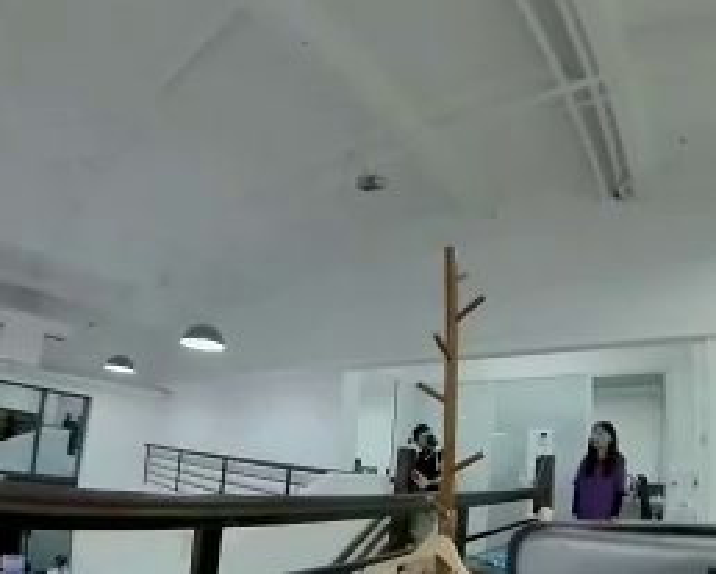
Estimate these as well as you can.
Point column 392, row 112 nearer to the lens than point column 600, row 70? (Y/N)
N
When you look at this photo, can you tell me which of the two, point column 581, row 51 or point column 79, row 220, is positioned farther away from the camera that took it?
Given point column 581, row 51 and point column 79, row 220, the farther one from the lens is point column 79, row 220.
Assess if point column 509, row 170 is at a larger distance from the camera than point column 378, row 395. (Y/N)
N
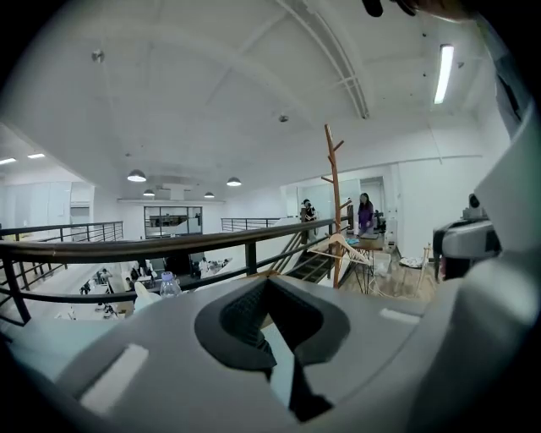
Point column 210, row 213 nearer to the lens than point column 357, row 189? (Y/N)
N
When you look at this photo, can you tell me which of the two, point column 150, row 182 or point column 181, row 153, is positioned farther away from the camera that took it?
Given point column 150, row 182 and point column 181, row 153, the farther one from the lens is point column 150, row 182.
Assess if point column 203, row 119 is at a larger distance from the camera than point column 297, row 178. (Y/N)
N
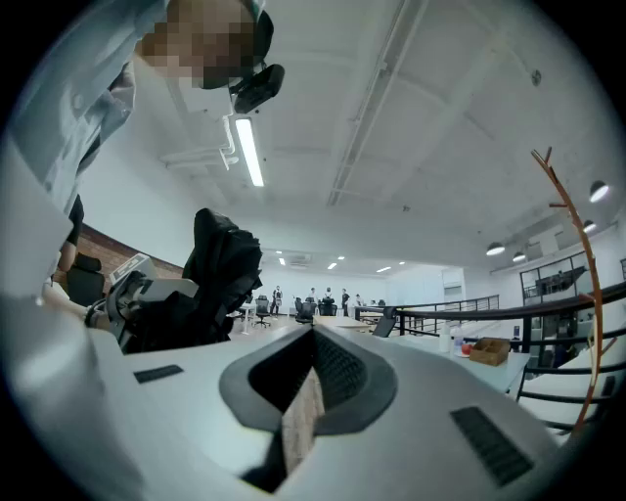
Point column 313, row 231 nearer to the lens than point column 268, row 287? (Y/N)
Y
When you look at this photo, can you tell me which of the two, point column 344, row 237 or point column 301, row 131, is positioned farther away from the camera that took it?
Given point column 344, row 237 and point column 301, row 131, the farther one from the lens is point column 344, row 237.
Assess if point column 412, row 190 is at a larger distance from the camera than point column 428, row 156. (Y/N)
Y
